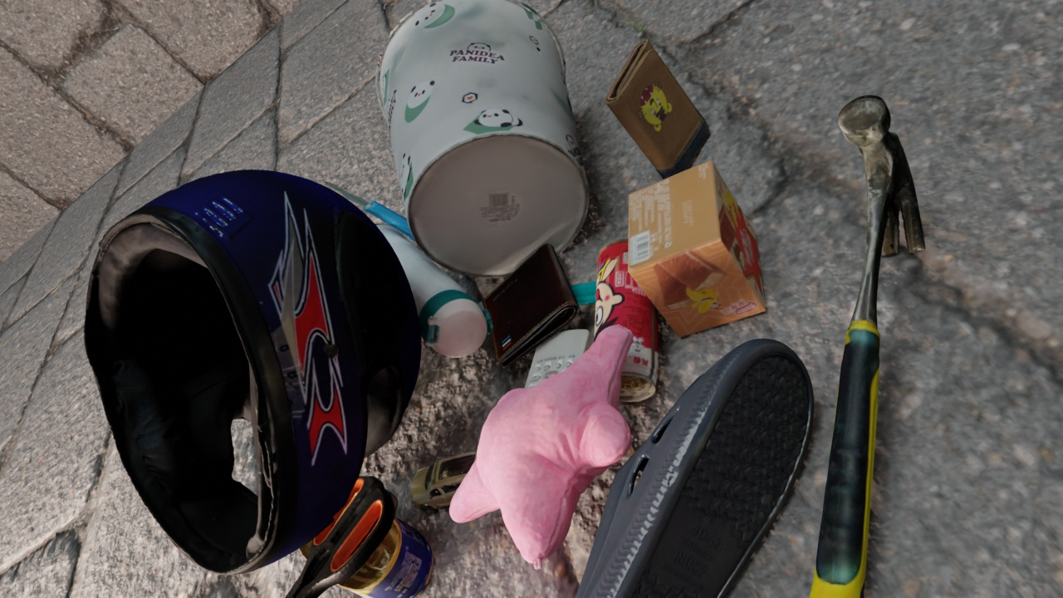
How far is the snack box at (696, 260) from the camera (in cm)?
62.2
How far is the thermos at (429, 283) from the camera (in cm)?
79.9
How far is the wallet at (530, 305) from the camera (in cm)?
74.9
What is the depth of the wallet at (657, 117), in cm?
75.6
